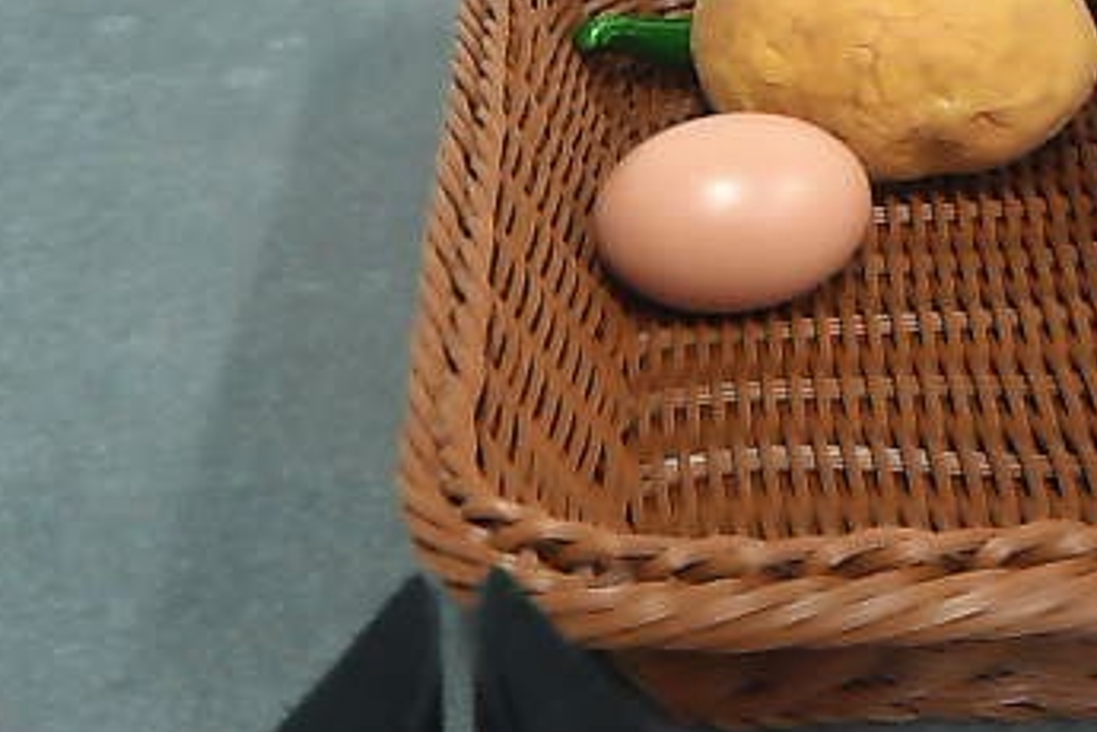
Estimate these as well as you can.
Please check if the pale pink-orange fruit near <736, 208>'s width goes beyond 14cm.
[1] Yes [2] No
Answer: [2] No
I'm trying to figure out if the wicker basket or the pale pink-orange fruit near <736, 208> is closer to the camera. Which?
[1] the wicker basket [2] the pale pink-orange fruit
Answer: [1] the wicker basket
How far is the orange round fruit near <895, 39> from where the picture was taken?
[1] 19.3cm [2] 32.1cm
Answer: [2] 32.1cm
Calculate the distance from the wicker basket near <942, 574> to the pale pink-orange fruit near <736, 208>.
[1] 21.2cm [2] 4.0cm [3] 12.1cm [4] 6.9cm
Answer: [3] 12.1cm
